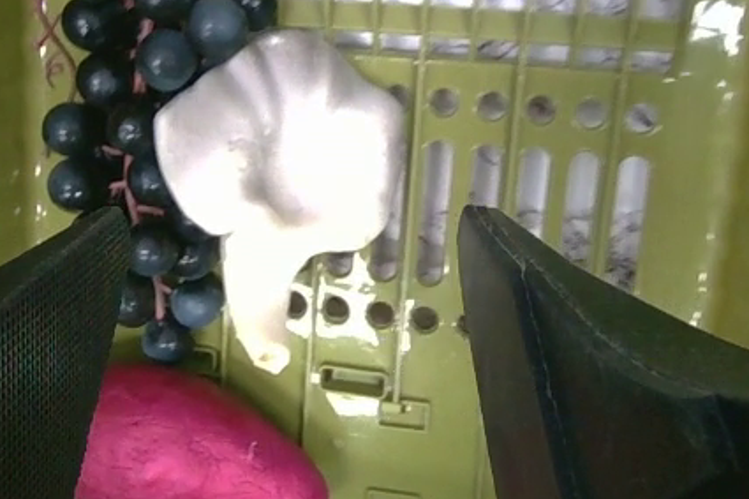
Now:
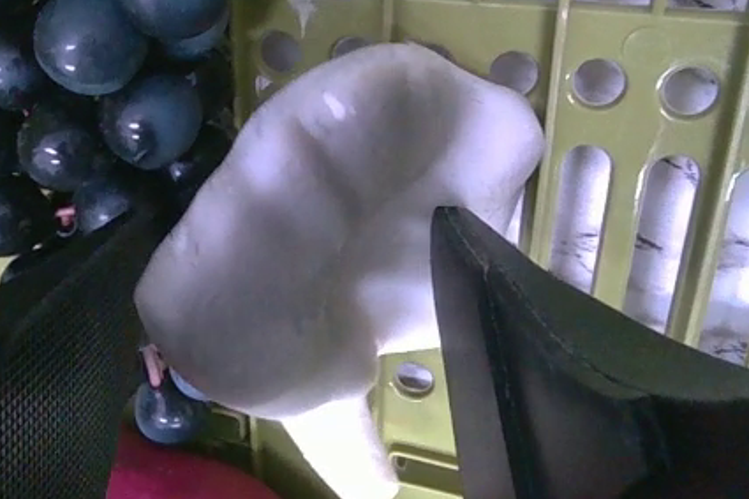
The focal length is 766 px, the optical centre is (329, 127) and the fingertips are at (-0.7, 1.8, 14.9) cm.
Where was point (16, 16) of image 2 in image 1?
[113, 51]
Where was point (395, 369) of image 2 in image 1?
[321, 296]
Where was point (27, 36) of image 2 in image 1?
[123, 58]
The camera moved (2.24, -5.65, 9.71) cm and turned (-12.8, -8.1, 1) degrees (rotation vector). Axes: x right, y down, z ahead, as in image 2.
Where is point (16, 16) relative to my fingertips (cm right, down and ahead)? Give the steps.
In image 1: (113, 51)
Lens distortion: small
Corrected for the turn = (113, 51) rotated by (12.8, 8.1, -1) degrees = (216, -121)
Shift in x = 216 - 16 = 200 px
Pixels from centre = 216 - 329 = -113 px
Depth = (focal length * move right - pixels from centre * move ahead) / shift = (766 * 2.24 - (-113) * 9.71) / 200 = (1715.84 - (-1097.23)) / 200 = 2813.07 / 200 = 14.1 cm
Right of the camera = (x - centre x) * depth / focal length = (16 - 329) * 14.1 / 766 = -5.8 cm
Down from the camera = (y - centre y) * depth / focal length = (16 - 127) * 14.1 / 766 = -2.0 cm
From the fingertips = (right, down, depth) - fingertips = (-5.8, -2.0, 14.1) - (-0.7, 1.8, 14.9) = (-5.1, -3.8, -0.8) cm
Is that point where the fingertips would close? no
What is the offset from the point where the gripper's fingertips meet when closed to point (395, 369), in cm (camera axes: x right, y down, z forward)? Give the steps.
In image 1: (321, 296)
Lens distortion: small
Corrected for the turn = (321, 296) rotated by (12.8, 8.1, -1) degrees = (431, 122)
Shift in y = 122 - 369 = -247 px
Pixels from centre = 122 - 127 = -5 px
Depth = (focal length * move down - pixels from centre * move ahead) / shift = (766 * (-5.65) - (-5) * 9.71) / (-247) = (-4327.9 - (-48.55)) / (-247) = -4279.35 / (-247) = 17.3 cm
Right of the camera = (x - centre x) * depth / focal length = (395 - 329) * 17.3 / 766 = 1.5 cm
Down from the camera = (y - centre y) * depth / focal length = (369 - 127) * 17.3 / 766 = 5.5 cm
From the fingertips = (right, down, depth) - fingertips = (1.5, 5.5, 17.3) - (-0.7, 1.8, 14.9) = (2.2, 3.7, 2.4) cm
Is that point where the fingertips would close? no
